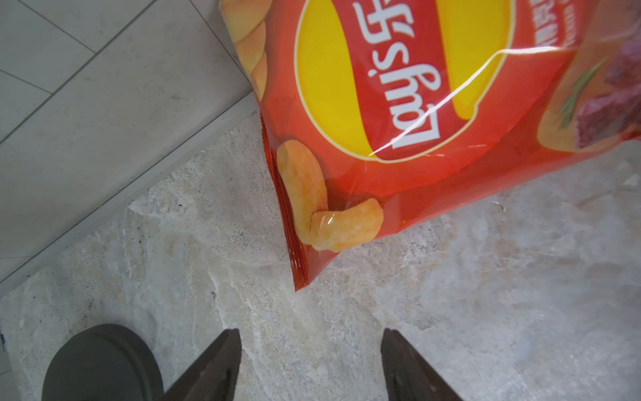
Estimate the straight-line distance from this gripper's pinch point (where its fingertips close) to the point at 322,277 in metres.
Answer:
0.064

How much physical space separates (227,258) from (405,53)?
0.536 ft

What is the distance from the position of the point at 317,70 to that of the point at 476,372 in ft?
0.601

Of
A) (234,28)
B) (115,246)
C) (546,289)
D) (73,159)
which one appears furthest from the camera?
(115,246)

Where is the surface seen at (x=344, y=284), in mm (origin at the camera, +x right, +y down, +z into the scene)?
(22, 49, 156)

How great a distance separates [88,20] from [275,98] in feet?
0.364

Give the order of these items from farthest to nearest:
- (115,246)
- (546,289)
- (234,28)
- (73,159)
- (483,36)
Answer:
(115,246) → (73,159) → (546,289) → (234,28) → (483,36)

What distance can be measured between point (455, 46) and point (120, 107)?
0.207 m

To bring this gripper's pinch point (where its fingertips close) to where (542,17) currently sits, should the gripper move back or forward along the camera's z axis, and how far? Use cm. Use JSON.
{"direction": "back", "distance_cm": 1.7}

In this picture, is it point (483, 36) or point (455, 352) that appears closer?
point (483, 36)

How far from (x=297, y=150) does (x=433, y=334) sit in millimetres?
137

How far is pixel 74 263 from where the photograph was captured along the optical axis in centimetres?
20.4

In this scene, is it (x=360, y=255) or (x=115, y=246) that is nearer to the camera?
(x=360, y=255)

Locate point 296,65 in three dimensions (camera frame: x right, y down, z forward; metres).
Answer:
(-0.007, -0.056, 0.094)

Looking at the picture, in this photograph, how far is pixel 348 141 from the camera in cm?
9.9

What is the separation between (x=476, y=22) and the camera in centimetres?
8.1

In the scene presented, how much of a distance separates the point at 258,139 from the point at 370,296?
0.445 ft

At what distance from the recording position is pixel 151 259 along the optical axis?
7.41 inches

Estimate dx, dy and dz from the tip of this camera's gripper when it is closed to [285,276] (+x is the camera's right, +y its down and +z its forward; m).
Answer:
(-0.020, -0.004, 0.069)

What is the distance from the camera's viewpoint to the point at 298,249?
0.422ft

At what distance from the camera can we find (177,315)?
0.591 ft

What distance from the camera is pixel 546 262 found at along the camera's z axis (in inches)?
5.22

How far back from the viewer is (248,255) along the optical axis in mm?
171

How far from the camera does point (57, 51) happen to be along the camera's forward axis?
12.2 centimetres

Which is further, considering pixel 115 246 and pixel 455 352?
pixel 115 246

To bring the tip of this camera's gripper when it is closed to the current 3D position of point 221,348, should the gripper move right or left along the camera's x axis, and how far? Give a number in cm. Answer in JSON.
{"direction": "left", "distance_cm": 3.3}

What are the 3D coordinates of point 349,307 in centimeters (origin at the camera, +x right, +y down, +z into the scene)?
(2.6, 6.3, 15.4)
